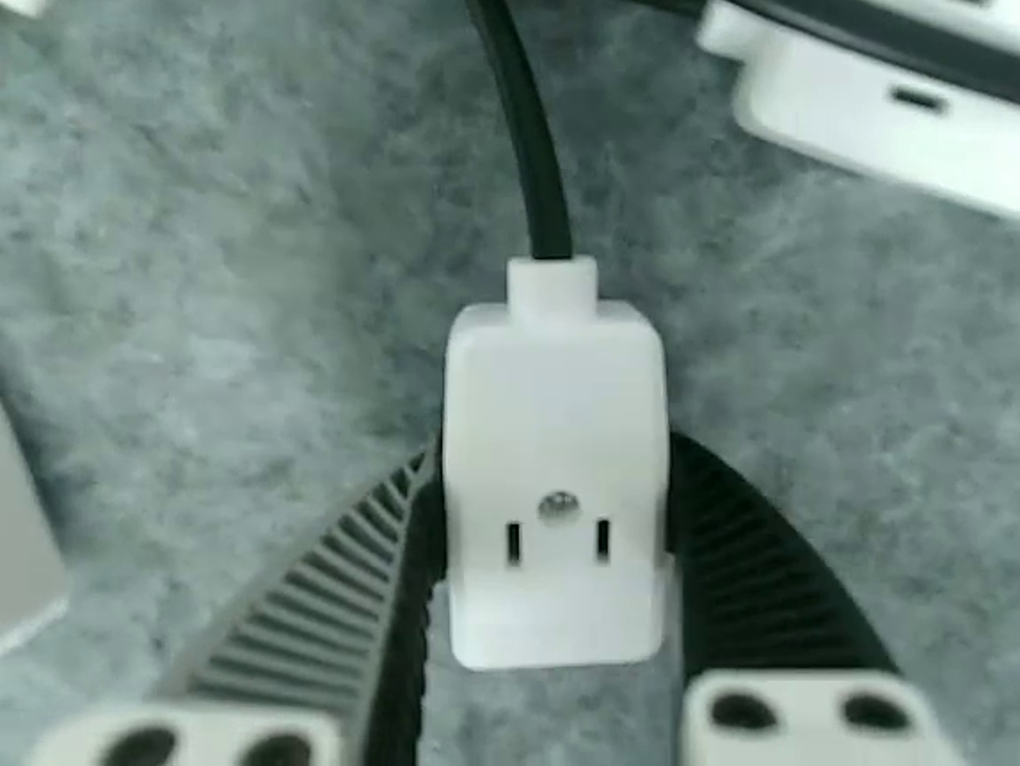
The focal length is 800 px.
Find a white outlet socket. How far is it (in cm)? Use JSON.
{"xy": [553, 482], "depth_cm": 10.3}
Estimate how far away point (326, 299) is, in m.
0.119
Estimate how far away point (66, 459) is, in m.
0.125
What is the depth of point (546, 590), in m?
0.106
